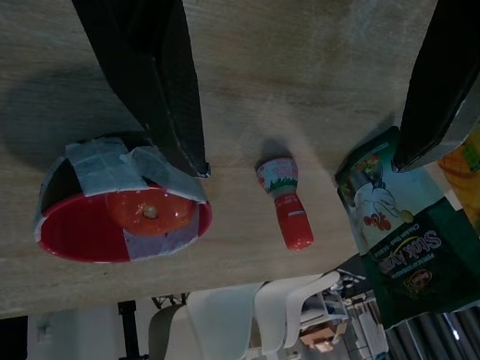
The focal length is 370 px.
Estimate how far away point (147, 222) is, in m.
0.293
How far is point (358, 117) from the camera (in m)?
0.343
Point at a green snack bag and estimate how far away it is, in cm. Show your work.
Position in the image: (426, 260)
Edges: (351, 153), (450, 310)
Size in the image = sqrt((450 - 351)^2 + (310 - 153)^2) = 186 px
Actual size: about 18.4 cm
Distance = focal length * actual size / size in the image = 370 * 18.4 / 186 = 36.6 cm
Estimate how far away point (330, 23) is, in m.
0.240
